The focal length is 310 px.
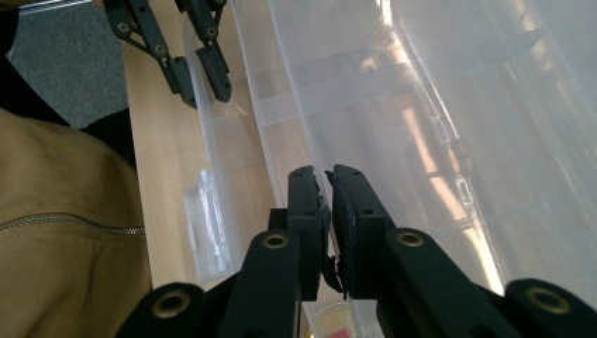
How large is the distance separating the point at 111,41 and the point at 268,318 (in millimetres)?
1298

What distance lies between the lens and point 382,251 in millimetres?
70

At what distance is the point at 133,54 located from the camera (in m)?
0.327

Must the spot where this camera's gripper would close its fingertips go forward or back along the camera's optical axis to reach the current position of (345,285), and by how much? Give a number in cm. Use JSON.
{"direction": "back", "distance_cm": 3.1}

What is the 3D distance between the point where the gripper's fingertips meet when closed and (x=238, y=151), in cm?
19.4

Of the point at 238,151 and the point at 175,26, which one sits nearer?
the point at 238,151

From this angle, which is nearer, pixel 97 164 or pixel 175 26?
pixel 97 164

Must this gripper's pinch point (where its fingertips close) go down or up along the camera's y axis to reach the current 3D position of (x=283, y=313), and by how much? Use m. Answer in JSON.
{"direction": "down", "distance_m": 0.017}

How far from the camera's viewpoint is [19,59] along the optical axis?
1065mm

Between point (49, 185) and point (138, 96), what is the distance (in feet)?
0.386

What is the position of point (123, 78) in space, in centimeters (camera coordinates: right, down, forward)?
(-59.1, -30.7, 102.9)

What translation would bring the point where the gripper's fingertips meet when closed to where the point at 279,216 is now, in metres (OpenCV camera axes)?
(-0.014, 0.007, -0.025)

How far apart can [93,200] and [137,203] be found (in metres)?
0.046

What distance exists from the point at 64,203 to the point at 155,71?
156 millimetres

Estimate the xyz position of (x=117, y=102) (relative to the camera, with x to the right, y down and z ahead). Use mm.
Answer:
(-596, -221, 1006)

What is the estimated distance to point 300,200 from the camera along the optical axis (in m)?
0.085

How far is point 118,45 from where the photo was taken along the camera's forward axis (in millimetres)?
1063

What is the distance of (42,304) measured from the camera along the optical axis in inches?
8.17

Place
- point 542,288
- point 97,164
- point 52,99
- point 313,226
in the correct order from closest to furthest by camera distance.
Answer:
point 542,288 → point 313,226 → point 97,164 → point 52,99

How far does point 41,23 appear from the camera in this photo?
43.31 inches

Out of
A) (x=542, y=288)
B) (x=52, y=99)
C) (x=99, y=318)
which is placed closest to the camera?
(x=542, y=288)

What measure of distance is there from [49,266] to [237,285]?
9.34 inches

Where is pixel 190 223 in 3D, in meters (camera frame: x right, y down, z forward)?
(-0.078, 0.040, 0.223)

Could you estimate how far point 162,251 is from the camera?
0.270m

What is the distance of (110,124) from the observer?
1.360 feet

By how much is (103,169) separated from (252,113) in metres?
0.155

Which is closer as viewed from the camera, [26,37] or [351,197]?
[351,197]
